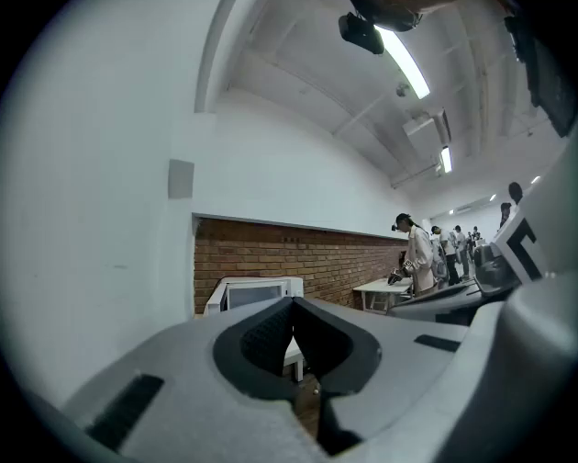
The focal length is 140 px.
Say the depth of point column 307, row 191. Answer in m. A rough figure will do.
~1.33 meters
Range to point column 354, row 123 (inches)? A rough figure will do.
~72 inches
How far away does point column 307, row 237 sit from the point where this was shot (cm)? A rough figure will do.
~138 centimeters
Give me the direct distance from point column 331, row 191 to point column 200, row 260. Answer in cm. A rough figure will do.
~146 centimeters
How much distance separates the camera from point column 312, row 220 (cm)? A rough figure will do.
~127 centimeters
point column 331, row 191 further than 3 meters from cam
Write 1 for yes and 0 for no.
0
